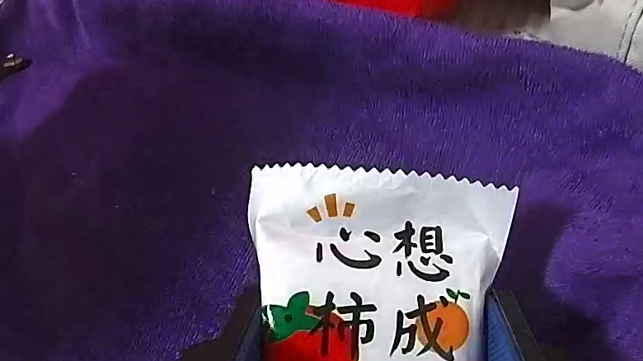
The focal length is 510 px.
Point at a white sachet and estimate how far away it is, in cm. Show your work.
Pixel: (378, 307)
Endpoints: (260, 296), (485, 315)
Size in pixels = sqrt((485 - 260)**2 + (315 - 296)**2) = 226 px
Real size ~ 5.1 cm
Depth = focal length * real size / size in pixels = 510 * 5.1 / 226 = 11.5 cm
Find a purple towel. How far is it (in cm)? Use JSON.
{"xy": [104, 236], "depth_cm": 17.5}
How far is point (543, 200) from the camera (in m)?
0.147
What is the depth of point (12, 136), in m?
0.210
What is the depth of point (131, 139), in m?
0.197
